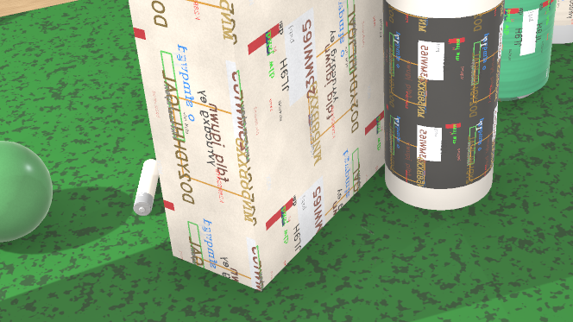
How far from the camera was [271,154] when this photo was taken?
1.507ft

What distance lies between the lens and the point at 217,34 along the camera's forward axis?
410mm

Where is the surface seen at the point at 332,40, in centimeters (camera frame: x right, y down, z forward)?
(2.4, -6.2, 47.9)

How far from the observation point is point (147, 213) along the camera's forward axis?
54.8 centimetres

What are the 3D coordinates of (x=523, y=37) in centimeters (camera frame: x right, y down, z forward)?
(15.2, -7.9, 59.5)

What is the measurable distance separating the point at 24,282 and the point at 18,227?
0.100ft

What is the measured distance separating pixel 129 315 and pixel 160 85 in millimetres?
121

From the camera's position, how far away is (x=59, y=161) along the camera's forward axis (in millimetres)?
603

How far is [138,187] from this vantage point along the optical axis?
0.559 m

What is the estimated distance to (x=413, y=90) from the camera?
0.497 metres

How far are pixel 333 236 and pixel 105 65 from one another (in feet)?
0.891

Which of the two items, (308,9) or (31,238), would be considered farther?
(31,238)

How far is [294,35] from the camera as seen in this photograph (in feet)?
1.468

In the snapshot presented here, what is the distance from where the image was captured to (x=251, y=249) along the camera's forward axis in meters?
0.474

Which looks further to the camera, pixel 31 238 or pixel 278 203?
pixel 31 238

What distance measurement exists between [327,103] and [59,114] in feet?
0.785

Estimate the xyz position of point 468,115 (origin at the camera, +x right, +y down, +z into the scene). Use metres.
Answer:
(0.098, -0.025, 0.501)

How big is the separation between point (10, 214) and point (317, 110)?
0.174m

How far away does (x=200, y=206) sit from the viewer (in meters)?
0.480

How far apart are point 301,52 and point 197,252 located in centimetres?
12.4
